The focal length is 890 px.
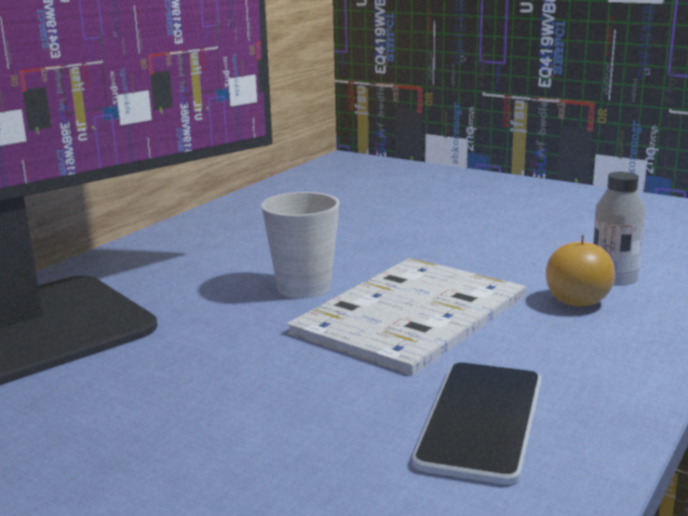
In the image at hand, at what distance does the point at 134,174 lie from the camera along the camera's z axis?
3.564 feet

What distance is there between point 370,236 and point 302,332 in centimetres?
28.1

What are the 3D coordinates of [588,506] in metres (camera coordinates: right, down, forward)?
(0.159, 0.161, 0.577)

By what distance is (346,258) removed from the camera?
1.003m

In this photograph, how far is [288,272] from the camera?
89.0cm

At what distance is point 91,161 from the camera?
2.725ft

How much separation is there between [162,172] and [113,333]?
362 mm

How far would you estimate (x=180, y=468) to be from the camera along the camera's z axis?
62.9 centimetres

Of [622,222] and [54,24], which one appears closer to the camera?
[54,24]

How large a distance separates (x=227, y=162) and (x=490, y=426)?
686 mm

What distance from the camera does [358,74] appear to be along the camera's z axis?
139.5cm

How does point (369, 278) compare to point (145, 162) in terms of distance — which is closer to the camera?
point (145, 162)

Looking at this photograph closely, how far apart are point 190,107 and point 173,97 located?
0.071 ft

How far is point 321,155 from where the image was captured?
1429mm

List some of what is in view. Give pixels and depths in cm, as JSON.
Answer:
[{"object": "cup", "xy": [302, 241], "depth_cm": 87.0}, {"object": "bottle", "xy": [621, 225], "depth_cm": 88.9}, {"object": "book", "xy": [407, 314], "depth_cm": 83.4}, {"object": "phone", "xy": [479, 424], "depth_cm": 65.7}]

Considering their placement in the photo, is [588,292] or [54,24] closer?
[54,24]

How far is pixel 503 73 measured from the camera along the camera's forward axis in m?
1.266

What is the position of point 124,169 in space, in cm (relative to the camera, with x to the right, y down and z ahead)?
(-21.0, -8.5, 85.5)
